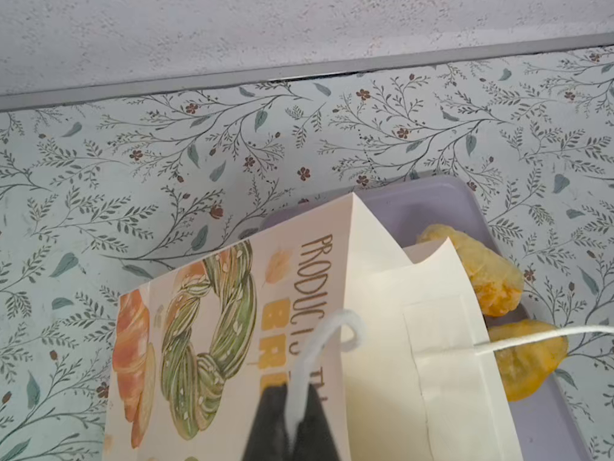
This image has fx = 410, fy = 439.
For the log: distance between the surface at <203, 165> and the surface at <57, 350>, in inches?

My estimate is 9.5 inches.

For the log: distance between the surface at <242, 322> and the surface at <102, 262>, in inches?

My estimate is 11.9 inches.

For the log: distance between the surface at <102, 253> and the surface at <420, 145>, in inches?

My estimate is 16.2 inches.

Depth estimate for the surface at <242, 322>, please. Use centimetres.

The surface at <242, 322> sits about 22.3 centimetres away.

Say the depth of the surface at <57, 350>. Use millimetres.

Its depth is about 422 millimetres.

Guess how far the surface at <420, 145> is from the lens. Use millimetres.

538 millimetres, roughly.

